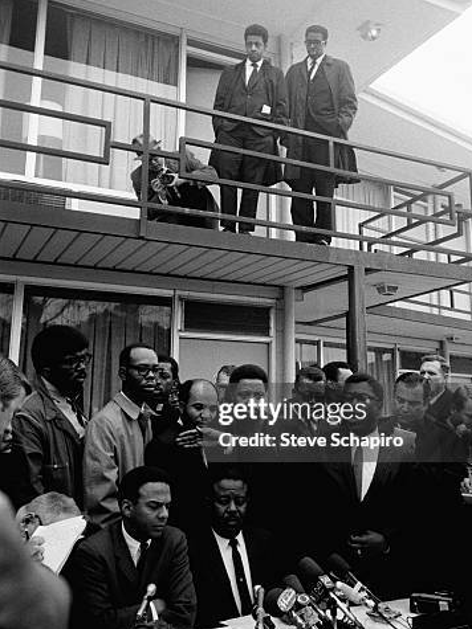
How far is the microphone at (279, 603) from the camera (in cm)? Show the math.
Opposite edges: (264, 602), (296, 602)
Actual size across the view ≈ 15.3 cm
Apparent size = 296 − 264 = 32 px
Focal length ≈ 650 px
Depth = focal length × actual size / apparent size = 650 × 15.3 / 32 = 310.8 cm
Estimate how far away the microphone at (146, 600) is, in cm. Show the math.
Opposite edges: (150, 583), (151, 621)
Actual size across the view ≈ 16.0 cm
Apparent size = √((151 − 150)² + (621 − 583)²) = 38 px
Depth = focal length × actual size / apparent size = 650 × 16.0 / 38 = 273.7 cm
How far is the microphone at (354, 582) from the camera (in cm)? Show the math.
Opposite edges: (331, 554), (373, 607)
Actual size across the view ≈ 34.7 cm
Apparent size = √((373 − 331)² + (607 − 554)²) = 68 px
Depth = focal length × actual size / apparent size = 650 × 34.7 / 68 = 331.7 cm
